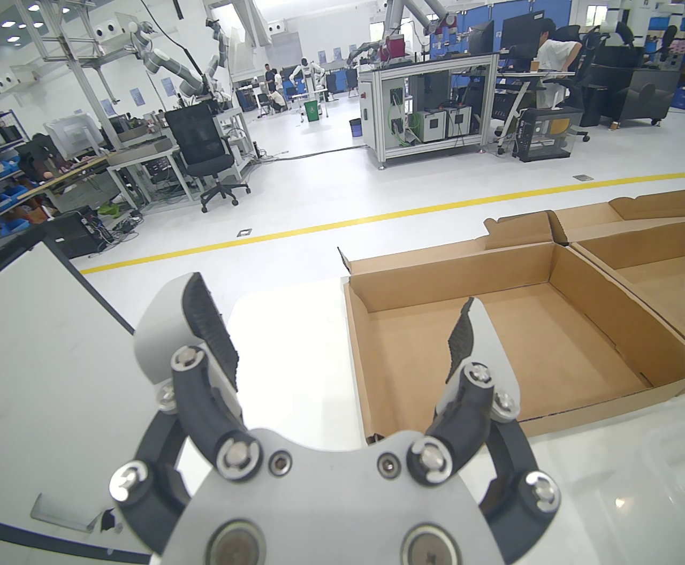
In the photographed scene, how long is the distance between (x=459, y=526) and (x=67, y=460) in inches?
22.04

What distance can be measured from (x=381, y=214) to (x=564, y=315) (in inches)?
75.59

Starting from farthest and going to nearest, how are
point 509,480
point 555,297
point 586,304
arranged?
point 555,297 > point 586,304 > point 509,480

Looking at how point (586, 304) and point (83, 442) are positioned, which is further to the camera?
point (83, 442)

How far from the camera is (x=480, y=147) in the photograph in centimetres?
298.8

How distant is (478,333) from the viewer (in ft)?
0.319

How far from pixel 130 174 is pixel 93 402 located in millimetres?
4072

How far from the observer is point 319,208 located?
7.886ft

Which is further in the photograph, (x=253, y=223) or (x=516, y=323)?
(x=253, y=223)

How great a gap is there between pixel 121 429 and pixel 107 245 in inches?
124.79

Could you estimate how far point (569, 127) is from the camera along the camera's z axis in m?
2.431

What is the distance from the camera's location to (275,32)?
5056 millimetres

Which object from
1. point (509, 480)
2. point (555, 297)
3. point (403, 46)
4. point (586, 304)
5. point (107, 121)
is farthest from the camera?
point (107, 121)

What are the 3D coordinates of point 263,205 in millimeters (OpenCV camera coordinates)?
(-737, -842, 2679)

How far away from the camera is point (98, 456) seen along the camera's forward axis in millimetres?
391

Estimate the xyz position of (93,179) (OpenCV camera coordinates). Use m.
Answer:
(-3.018, -1.333, 3.014)

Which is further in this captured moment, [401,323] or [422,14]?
[422,14]

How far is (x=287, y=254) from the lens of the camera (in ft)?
6.302

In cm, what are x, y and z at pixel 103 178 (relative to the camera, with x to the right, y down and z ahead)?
(-300.1, -139.2, 315.0)

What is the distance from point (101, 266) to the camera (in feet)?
7.730

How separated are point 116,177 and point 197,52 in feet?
7.179

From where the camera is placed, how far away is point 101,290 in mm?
2009

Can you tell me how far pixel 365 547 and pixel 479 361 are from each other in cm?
6.7
